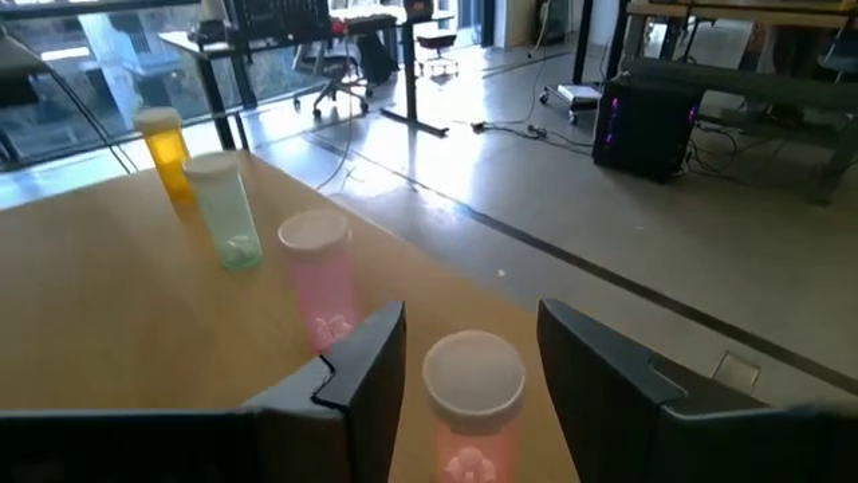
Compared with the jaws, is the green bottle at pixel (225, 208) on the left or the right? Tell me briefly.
Left, as far as I can tell.
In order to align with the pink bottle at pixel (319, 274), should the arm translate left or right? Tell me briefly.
Left, I think.
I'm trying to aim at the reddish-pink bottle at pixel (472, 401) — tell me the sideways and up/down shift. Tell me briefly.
Needs 3mm left and 15mm down to point at the reddish-pink bottle at pixel (472, 401).
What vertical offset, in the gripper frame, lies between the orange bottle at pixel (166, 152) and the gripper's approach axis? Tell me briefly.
10mm up.
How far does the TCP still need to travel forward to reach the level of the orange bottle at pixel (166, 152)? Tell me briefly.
Close to 202mm.
